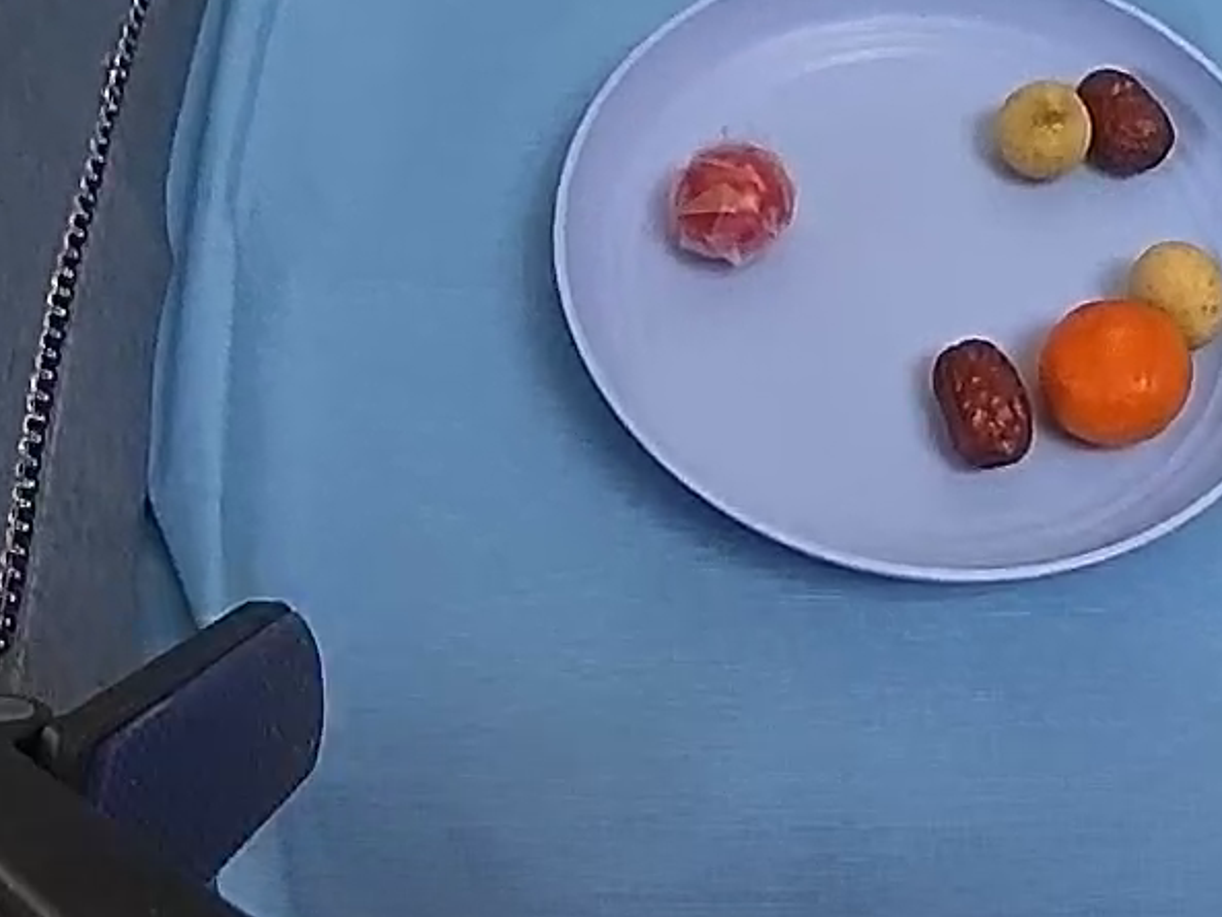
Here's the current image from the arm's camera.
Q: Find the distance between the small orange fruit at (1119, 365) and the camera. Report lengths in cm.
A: Roughly 36.4 cm.
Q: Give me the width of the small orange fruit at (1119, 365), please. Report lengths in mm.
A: About 38 mm across.
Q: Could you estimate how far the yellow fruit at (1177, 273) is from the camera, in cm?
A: 38.5 cm.
